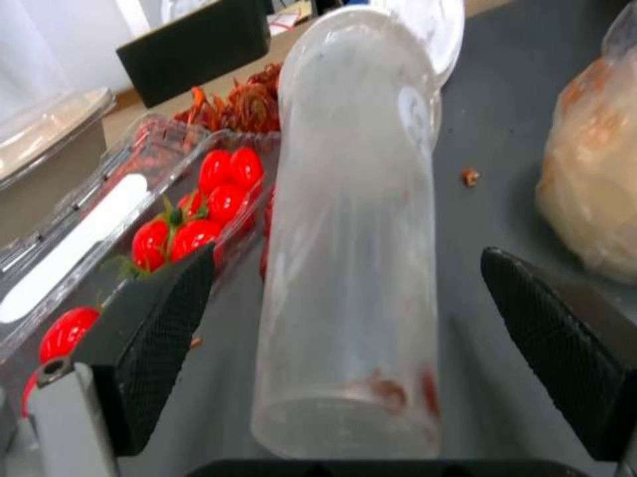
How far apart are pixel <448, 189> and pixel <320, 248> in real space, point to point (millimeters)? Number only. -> 129
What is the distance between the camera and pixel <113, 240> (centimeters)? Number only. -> 23
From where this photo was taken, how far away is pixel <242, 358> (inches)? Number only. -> 7
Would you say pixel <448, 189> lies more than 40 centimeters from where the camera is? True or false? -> False
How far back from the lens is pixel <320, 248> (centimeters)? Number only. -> 10
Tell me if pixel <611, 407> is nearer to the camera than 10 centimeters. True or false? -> True
